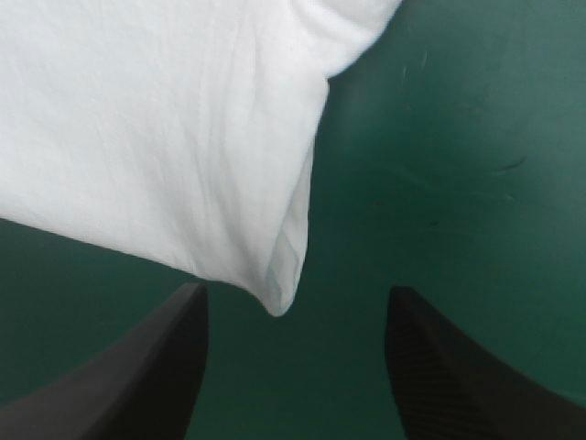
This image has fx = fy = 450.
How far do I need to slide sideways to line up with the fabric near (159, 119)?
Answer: left: 4.9 cm
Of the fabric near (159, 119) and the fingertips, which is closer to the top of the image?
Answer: the fabric near (159, 119)
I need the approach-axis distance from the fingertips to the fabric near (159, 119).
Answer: 5.9 cm
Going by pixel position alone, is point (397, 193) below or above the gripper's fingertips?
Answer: above
